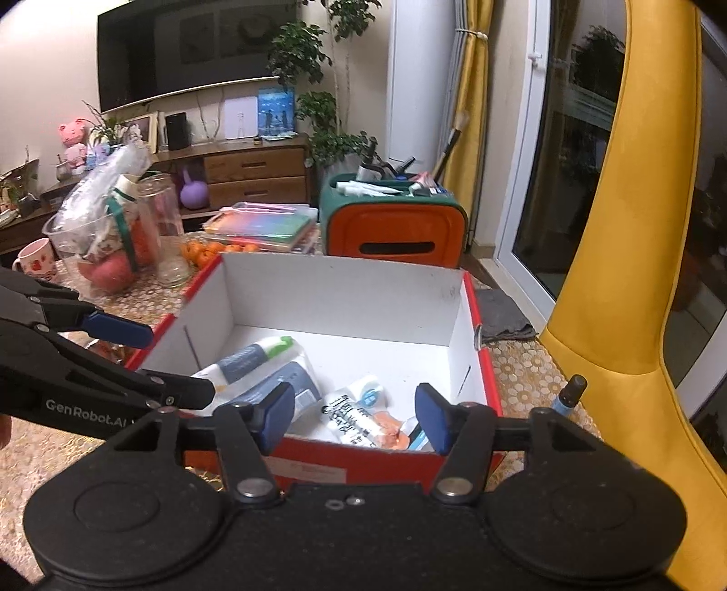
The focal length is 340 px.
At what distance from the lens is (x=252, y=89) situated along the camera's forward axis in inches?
59.88

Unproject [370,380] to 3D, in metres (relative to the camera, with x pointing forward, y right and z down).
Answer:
(0.333, 0.013, 0.069)

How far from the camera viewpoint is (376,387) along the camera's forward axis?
12.91 inches

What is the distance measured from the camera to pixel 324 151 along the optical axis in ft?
4.871

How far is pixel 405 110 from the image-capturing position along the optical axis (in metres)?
1.359

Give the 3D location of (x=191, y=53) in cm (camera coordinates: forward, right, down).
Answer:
(126.5, -89.1, -138.3)

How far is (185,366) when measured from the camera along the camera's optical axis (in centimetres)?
30.2

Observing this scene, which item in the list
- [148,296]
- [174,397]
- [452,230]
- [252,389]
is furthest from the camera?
[148,296]

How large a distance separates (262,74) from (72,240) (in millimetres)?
1524

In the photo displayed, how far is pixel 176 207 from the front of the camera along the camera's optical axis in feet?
1.462

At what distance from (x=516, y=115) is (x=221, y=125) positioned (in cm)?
155.3

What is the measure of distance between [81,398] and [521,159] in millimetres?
1560

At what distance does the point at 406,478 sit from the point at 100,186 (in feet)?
1.986

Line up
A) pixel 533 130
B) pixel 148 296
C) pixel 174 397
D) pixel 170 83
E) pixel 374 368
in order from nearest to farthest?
pixel 174 397, pixel 374 368, pixel 148 296, pixel 533 130, pixel 170 83

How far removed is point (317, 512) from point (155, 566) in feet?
0.096

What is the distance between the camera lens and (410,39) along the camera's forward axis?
1127mm

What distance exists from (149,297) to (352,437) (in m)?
0.399

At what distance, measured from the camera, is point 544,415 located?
0.083 metres

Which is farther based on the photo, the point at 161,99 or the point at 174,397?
the point at 161,99

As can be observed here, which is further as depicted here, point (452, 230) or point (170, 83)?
point (170, 83)

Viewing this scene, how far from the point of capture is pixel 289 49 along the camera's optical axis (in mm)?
1185

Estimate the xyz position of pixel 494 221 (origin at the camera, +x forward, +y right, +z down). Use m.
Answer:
(1.496, 0.656, -0.427)

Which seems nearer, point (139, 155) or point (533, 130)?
point (139, 155)
